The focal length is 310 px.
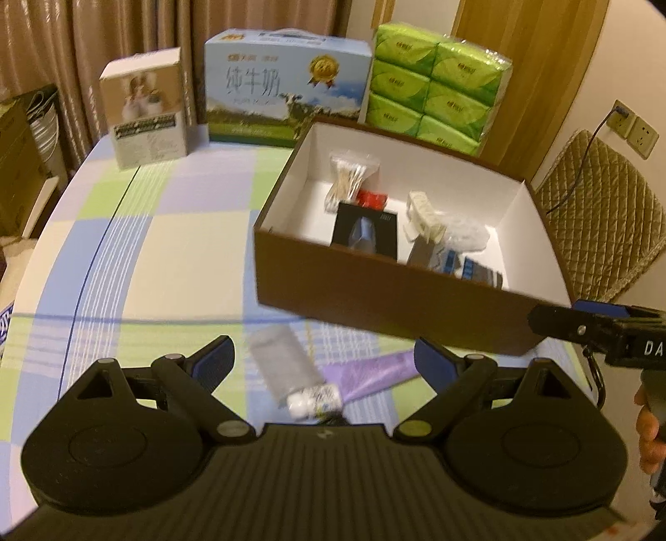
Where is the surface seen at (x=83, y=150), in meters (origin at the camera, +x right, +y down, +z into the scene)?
(-1.205, -0.578, 1.122)

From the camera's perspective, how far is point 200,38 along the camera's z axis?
969 mm

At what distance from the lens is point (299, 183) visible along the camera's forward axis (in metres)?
0.43

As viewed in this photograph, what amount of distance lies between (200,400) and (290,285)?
225mm

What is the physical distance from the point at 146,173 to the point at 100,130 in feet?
3.77

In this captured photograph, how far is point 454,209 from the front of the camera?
1.546ft

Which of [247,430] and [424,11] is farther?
[424,11]

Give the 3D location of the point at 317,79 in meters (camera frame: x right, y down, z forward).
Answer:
(-0.013, -0.299, 0.437)

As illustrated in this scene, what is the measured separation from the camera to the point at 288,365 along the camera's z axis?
299mm

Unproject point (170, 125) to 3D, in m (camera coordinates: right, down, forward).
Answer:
(-0.258, -0.232, 0.433)

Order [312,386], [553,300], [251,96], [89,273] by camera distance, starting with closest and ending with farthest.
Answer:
1. [312,386]
2. [553,300]
3. [89,273]
4. [251,96]

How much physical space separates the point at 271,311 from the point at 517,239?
1.211ft

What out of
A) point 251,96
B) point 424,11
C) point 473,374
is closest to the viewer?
point 473,374

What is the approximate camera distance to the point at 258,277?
0.969ft

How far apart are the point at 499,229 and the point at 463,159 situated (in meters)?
0.15

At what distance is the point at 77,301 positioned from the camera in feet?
0.97

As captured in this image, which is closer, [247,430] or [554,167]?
[247,430]

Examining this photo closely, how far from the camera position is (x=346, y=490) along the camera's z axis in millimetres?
43

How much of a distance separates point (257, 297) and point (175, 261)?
0.12 metres

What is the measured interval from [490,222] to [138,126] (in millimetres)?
611

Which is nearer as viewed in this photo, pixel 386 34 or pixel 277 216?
pixel 277 216

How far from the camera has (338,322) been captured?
333mm

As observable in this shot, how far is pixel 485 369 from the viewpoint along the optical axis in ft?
0.28
